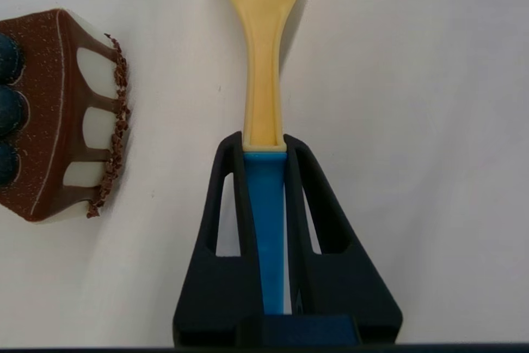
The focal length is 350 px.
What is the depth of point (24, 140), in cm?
11.2
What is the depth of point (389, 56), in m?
0.154
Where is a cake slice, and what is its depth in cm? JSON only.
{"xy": [7, 109], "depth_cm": 10.7}
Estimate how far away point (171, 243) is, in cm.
15.8
